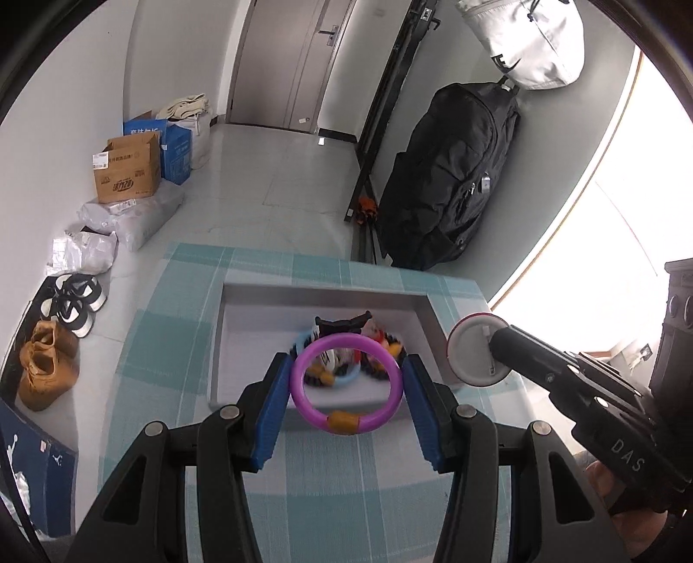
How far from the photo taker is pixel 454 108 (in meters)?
0.39

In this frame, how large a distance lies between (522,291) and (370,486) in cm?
44.3

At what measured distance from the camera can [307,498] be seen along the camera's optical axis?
15.0cm

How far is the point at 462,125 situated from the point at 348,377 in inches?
17.63

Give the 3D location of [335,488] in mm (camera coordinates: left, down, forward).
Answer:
(8, 143, 161)

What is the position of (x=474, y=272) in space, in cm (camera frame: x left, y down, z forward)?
(-27.8, -4.9, 52.7)

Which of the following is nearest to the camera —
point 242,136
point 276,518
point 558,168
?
point 276,518

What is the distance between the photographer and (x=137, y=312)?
0.657 ft

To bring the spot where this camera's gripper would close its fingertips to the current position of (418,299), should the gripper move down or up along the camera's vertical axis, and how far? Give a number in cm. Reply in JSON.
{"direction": "up", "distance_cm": 3.1}

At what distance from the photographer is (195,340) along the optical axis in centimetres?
20.8

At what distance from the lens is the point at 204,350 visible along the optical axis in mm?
206

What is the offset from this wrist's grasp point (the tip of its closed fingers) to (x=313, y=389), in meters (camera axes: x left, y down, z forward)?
(0.026, 0.043, 0.079)

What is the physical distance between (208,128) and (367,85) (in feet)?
4.70

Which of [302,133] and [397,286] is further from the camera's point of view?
[302,133]

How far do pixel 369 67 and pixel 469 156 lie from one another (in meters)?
2.09

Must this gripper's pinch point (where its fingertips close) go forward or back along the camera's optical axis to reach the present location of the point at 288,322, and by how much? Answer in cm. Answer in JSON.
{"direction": "forward", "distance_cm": 9.5}

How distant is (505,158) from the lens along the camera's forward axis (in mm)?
396

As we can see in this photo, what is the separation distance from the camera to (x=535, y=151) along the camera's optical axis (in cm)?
34.1

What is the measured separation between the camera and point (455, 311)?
1.089 feet

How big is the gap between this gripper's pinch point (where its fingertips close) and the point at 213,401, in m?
0.08

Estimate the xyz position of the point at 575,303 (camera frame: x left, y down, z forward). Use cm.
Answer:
(-38.2, 1.4, 32.2)

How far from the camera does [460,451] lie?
0.205 ft

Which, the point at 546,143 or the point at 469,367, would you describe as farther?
the point at 546,143

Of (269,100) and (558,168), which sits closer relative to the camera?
(558,168)

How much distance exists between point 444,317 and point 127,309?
83.0 centimetres

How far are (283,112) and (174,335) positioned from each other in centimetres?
240.4

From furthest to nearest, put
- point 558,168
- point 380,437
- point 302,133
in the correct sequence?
point 302,133 → point 558,168 → point 380,437
